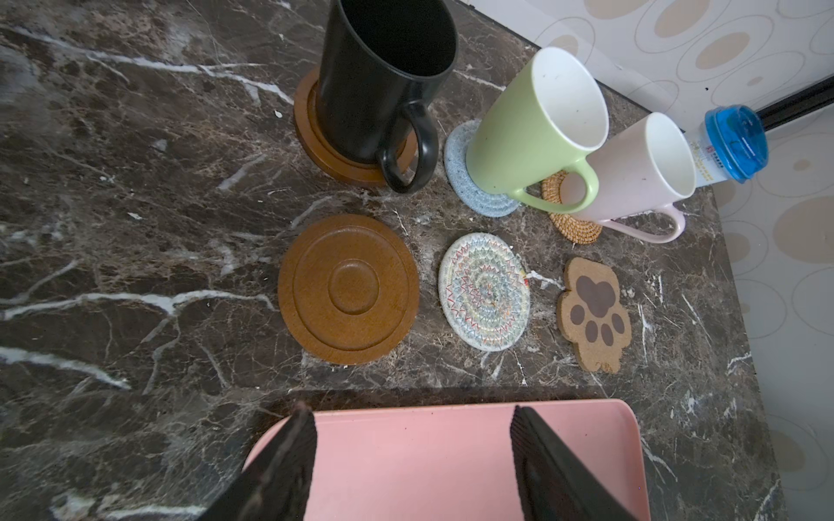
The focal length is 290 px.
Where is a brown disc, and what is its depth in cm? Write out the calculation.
Position in the image: (349, 283)
Endpoints: (278, 289), (418, 289)
Apparent span = 418 - 278 = 140 px
True span ≈ 10.7 cm
Distance from the camera = focal length * true span / apparent span = 290 * 10.7 / 140 = 22.2 cm
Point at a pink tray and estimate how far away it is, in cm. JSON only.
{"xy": [418, 462], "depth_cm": 22.5}
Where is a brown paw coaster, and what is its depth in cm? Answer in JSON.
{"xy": [592, 315], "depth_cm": 33.4}
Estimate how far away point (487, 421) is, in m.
0.255
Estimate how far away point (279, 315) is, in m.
0.209
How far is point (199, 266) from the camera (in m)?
0.196
